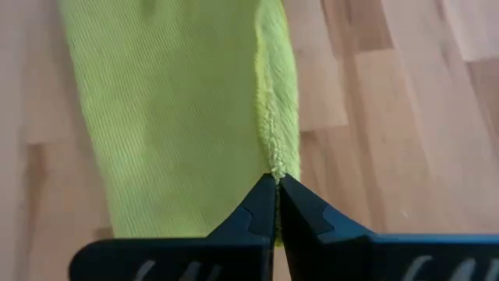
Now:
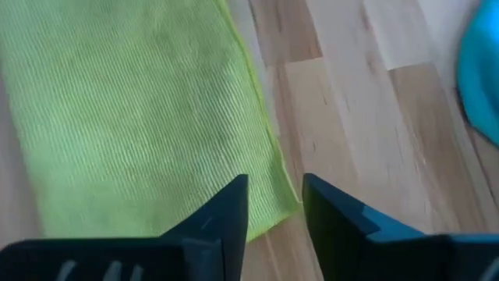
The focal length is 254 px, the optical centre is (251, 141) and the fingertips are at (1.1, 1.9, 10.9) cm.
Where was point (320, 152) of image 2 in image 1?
[388, 145]
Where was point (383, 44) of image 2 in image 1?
[460, 35]
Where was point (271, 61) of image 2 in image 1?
[340, 52]
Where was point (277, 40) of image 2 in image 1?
[347, 32]
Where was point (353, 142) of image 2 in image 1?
[424, 134]
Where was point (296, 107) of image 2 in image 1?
[365, 98]
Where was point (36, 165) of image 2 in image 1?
[101, 160]
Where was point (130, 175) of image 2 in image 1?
[183, 169]
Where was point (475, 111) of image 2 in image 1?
out of view
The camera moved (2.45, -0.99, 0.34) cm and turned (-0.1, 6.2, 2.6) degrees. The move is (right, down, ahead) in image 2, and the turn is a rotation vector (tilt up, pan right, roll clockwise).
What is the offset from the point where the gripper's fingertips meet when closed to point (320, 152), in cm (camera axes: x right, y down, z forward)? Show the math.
Match in image 1: (388, 145)
Lens distortion: small
With the camera's turn undone = (388, 145) rotated by (0.1, -6.2, -2.6) degrees = (354, 139)
Parallax in x = 354 - 320 = 34 px
Pixels from centre = 354 - 251 = 103 px
Depth = (focal length * move right - pixels from centre * move ahead) / parallax = (254 * 2.45 - 103 * 0.34) / 34 = (622.3 - 35.02) / 34 = 587.28 / 34 = 17.3 cm
Right of the camera = (x - centre x) * depth / focal length = (320 - 251) * 17.3 / 254 = 4.7 cm
Down from the camera = (y - centre y) * depth / focal length = (152 - 141) * 17.3 / 254 = 0.7 cm
From the fingertips = (right, down, depth) - fingertips = (4.7, 0.7, 17.3) - (1.1, 1.9, 10.9) = (3.6, -1.2, 6.4) cm
Between the fingers? no
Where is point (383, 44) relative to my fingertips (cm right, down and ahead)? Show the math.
Match in image 1: (460, 35)
Lens distortion: small
With the camera's turn undone = (460, 35) rotated by (0.1, -6.2, -2.6) degrees = (413, 34)
Parallax in x = 413 - 383 = 30 px
Pixels from centre = 413 - 251 = 162 px
Depth = (focal length * move right - pixels from centre * move ahead) / parallax = (254 * 2.45 - 162 * 0.34) / 30 = (622.3 - 55.08) / 30 = 567.22 / 30 = 18.9 cm
Right of the camera = (x - centre x) * depth / focal length = (383 - 251) * 18.9 / 254 = 9.8 cm
Down from the camera = (y - centre y) * depth / focal length = (44 - 141) * 18.9 / 254 = -7.2 cm
From the fingertips = (right, down, depth) - fingertips = (9.8, -7.2, 18.9) - (1.1, 1.9, 10.9) = (8.7, -9.1, 8.0) cm
Between the fingers? no
